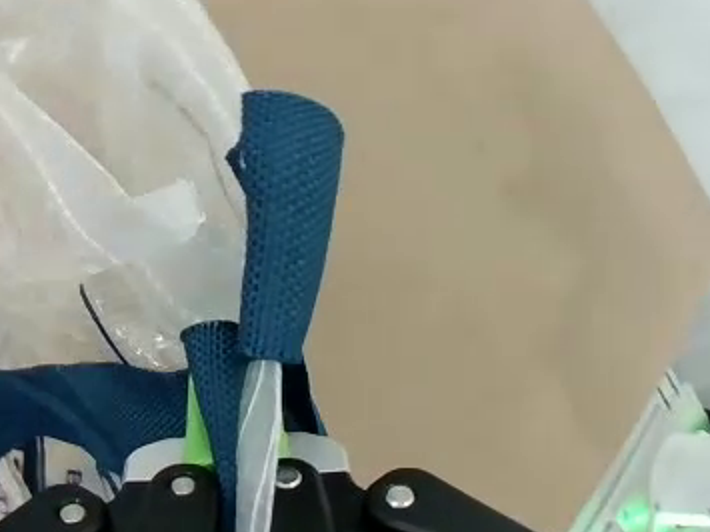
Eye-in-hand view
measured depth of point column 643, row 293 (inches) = 26.4
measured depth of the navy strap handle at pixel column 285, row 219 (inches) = 4.9
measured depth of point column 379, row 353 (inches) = 19.2
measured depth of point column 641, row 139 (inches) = 29.2
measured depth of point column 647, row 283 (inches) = 26.8
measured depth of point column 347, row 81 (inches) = 21.0
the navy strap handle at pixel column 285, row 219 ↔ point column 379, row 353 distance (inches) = 14.5
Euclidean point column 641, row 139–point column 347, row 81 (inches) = 15.0
